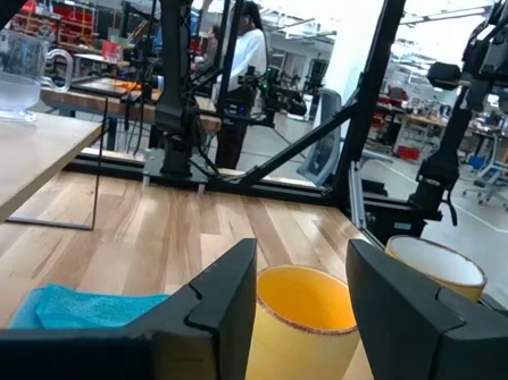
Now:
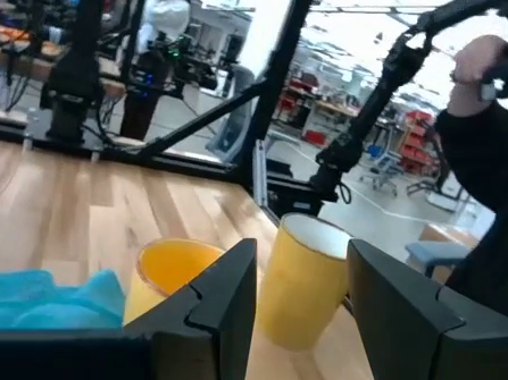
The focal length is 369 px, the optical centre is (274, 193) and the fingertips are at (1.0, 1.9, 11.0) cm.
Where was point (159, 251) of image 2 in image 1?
[270, 278]
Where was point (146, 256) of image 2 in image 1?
[260, 284]
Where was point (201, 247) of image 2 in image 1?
[305, 272]
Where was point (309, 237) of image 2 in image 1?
[419, 260]
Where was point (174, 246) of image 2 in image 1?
[282, 273]
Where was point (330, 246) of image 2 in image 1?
[441, 269]
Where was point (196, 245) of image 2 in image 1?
[300, 270]
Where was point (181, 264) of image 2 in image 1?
[290, 290]
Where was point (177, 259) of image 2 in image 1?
[287, 285]
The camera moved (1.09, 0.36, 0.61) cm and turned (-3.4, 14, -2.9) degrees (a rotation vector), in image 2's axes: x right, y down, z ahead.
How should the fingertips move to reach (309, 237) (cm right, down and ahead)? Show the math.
Same point in image 1: (419, 260)
Lens distortion: small
Corrected for the turn = (419, 260) rotated by (3.4, -14, 2.9) degrees = (319, 239)
Parallax in x = 319 − 309 = 10 px
Pixels from centre = 319 − 274 = 45 px
Depth = (focal length × move right − pixels from centre × move ahead) / parallax = (369 × 1.09 − 45 × 0.61) / 10 = (402.21 − 27.45) / 10 = 374.76 / 10 = 37.5 cm
Right of the camera = (x − centre x) × depth / focal length = (309 − 274) × 37.5 / 369 = 3.6 cm
Down from the camera = (y − centre y) × depth / focal length = (237 − 193) × 37.5 / 369 = 4.5 cm
From the fingertips = (right, down, depth) − fingertips = (3.6, 4.5, 37.5) − (1.0, 1.9, 11.0) = (2.6, 2.6, 26.5) cm
Between the fingers? no
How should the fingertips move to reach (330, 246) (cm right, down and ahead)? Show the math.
Same point in image 1: (441, 269)
Lens distortion: small
Corrected for the turn = (441, 269) rotated by (3.4, -14, 2.9) degrees = (337, 247)
Parallax in x = 337 − 330 = 7 px, too small to triangulate
Depth by eye ≈ 37.2 cm
Right of the camera = (x − centre x) × depth / focal length = (330 − 274) × 37.2 / 369 = 5.6 cm
Down from the camera = (y − centre y) × depth / focal length = (246 − 193) × 37.2 / 369 = 5.3 cm
From the fingertips = (right, down, depth) − fingertips = (5.6, 5.3, 37.2) − (1.0, 1.9, 11.0) = (4.6, 3.4, 26.2) cm
Between the fingers? no
